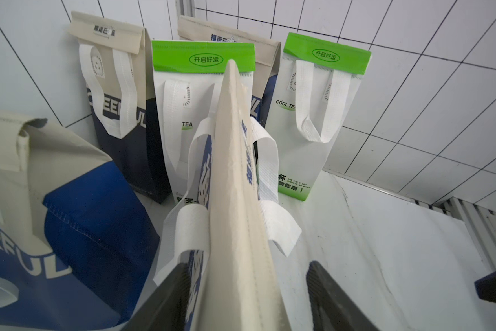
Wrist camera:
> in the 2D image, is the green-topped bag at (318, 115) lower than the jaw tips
no
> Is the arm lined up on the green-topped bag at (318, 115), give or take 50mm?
no
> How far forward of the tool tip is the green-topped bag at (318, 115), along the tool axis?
22.8cm
